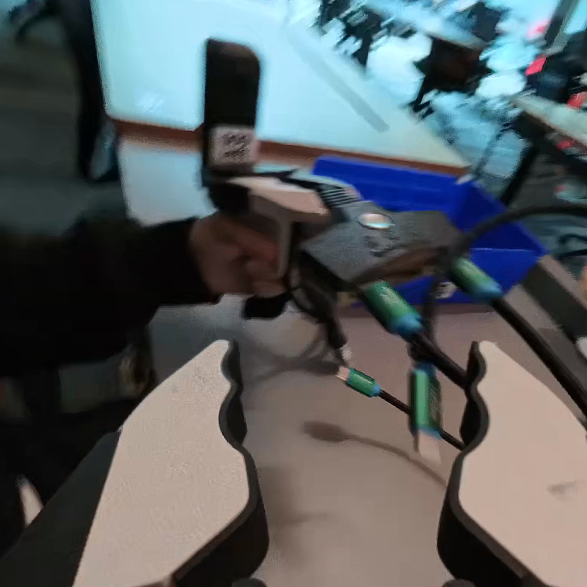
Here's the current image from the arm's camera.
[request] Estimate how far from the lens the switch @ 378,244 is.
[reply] 21.4 cm.
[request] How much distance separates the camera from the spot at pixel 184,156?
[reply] 75.6 cm.
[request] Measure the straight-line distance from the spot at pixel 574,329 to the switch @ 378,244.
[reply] 56.7 cm.
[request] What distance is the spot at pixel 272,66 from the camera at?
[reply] 127.4 cm.
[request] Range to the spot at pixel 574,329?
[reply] 59.8 cm.
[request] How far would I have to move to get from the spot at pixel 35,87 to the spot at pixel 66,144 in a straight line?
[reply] 68.4 cm.
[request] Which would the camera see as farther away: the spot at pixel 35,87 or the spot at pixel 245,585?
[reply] The spot at pixel 35,87.
